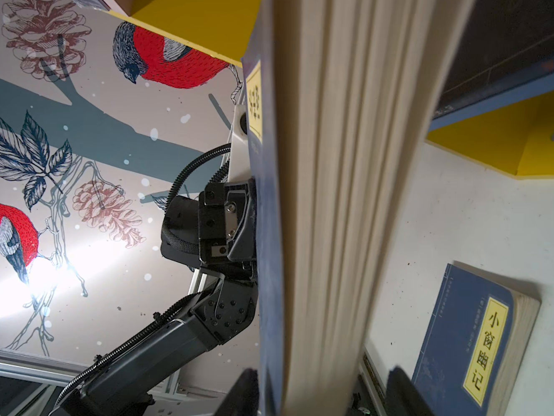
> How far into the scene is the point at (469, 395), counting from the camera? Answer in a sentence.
Along the camera's viewing axis, the point at (469, 395) is 244 millimeters out.
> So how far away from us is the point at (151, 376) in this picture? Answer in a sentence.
The distance from the camera to the point at (151, 376) comes out to 364 millimeters.
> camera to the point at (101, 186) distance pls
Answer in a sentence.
The distance between the lens and the point at (101, 186) is 710 millimeters.
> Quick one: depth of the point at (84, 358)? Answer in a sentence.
The camera sees the point at (84, 358) at a depth of 757 millimeters.
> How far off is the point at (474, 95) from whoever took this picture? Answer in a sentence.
The z-distance from the camera to the point at (474, 95) is 158 millimeters.
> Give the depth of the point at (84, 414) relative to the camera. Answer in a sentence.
The z-distance from the camera to the point at (84, 414) is 365 millimeters.
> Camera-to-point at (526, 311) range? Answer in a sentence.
The z-distance from the camera to the point at (526, 311) is 211 millimeters.
